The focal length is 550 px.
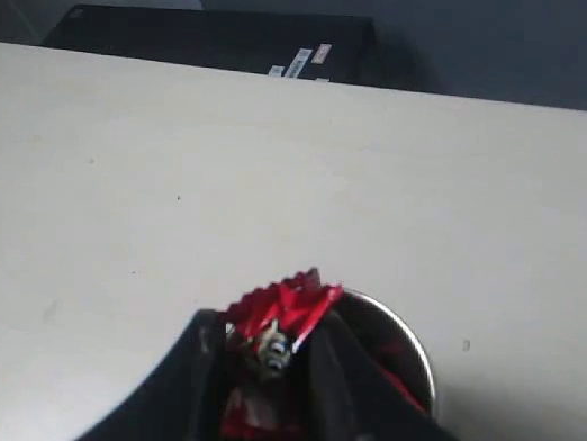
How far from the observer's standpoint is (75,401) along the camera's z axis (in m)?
0.249

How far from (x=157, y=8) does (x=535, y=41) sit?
0.610 m

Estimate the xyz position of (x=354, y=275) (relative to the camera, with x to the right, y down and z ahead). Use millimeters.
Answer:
(27, 24, 249)

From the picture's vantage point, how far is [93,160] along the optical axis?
356 mm

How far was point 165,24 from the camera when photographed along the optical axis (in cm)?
80.6

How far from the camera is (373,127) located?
0.991 ft

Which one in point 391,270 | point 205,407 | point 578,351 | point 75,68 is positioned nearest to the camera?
point 205,407

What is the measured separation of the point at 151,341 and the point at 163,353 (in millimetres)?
10

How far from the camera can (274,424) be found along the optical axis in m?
0.096

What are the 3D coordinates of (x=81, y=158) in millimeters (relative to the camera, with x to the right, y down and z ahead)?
(-140, -41, 361)

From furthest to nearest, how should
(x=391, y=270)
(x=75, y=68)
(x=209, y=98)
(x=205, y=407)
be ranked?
(x=75, y=68)
(x=209, y=98)
(x=391, y=270)
(x=205, y=407)

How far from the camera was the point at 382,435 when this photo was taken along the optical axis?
0.224 ft

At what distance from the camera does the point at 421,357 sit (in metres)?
0.145

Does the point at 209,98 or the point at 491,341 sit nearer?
the point at 491,341

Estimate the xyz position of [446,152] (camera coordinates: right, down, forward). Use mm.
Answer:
(76, -34, 277)

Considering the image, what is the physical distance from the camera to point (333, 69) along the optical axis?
641mm

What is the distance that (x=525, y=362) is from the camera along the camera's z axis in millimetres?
208

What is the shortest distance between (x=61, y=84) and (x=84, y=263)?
0.195 m

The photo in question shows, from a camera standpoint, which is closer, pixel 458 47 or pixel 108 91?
pixel 108 91

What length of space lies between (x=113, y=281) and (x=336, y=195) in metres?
0.124

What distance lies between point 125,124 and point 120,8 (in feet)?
1.954

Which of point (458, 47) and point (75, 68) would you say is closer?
point (75, 68)

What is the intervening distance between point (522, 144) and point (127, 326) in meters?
0.207
